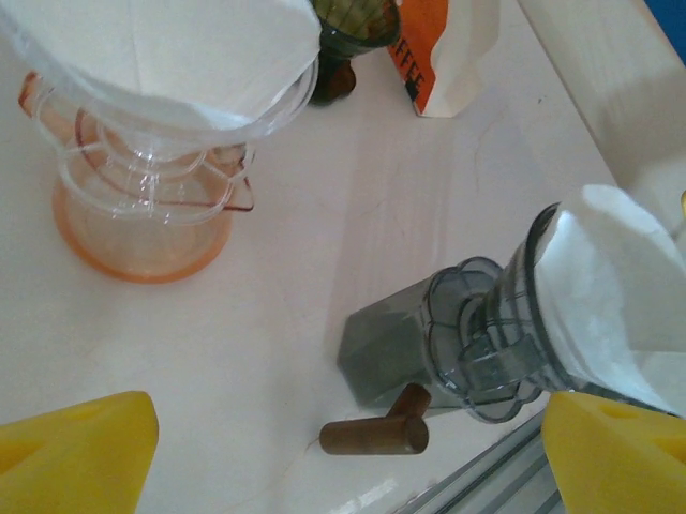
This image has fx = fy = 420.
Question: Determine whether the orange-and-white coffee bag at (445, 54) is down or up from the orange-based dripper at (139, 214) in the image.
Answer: up

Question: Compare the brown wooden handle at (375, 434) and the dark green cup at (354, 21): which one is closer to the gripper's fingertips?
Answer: the brown wooden handle

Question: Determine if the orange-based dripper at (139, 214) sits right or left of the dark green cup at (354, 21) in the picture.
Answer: left

